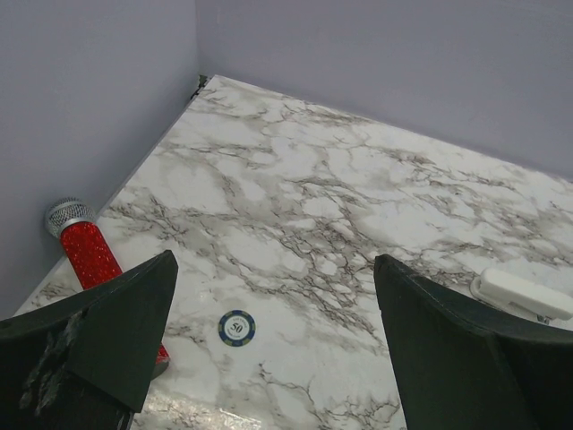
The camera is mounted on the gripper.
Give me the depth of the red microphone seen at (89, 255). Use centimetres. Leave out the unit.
36.5

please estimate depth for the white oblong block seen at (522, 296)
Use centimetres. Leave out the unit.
41.1

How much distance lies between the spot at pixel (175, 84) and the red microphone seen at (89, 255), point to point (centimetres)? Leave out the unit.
36.1

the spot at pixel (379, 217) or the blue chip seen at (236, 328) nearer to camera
blue chip seen at (236, 328)

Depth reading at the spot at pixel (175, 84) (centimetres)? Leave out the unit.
60.3

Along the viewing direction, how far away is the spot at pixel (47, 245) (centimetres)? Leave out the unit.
40.5

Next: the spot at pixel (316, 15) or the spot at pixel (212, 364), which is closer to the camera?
spot at pixel (212, 364)

